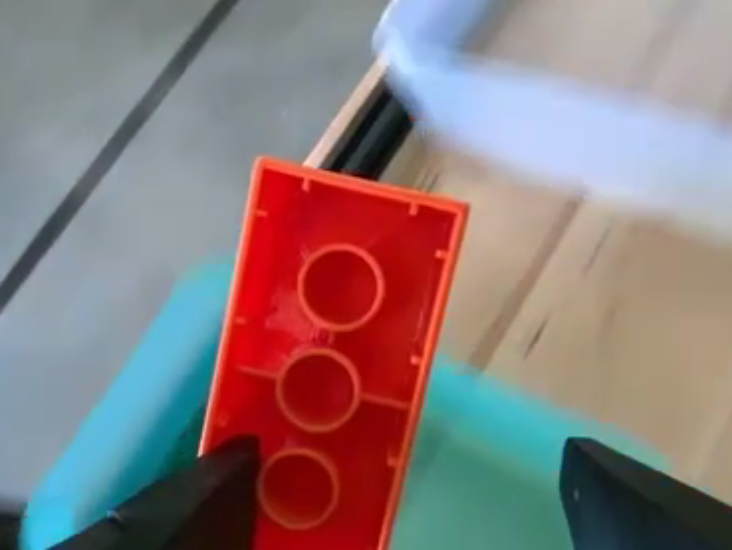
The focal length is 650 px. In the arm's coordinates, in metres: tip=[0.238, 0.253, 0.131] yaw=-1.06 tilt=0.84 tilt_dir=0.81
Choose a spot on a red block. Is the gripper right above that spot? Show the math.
Red block: at (330, 382)
Spot straight below the gripper: (424, 469)
Offset right in the image ≈ -0.012 m
Offset up in the image ≈ 0.012 m
Image right, in the arm's axes = (cos(yaw), sin(yaw)) = (cos(-1.06), sin(-1.06)) = (0.489, -0.872)
Image up, in the arm's axes = (-sin(yaw), cos(yaw)) = (0.872, 0.489)
Move = offset right · image right + offset up · image up = -0.012 · (0.489, -0.872) + 0.012 · (0.872, 0.489) = (0.005, 0.016) m
Goal = tip + move = (0.238, 0.253) + (0.005, 0.016) = (0.243, 0.269) m
Distance to move = √(0.005² + 0.016²) = 0.017 m
Lined up (within 0.02 m)? 0.017 < 0.02, so yes
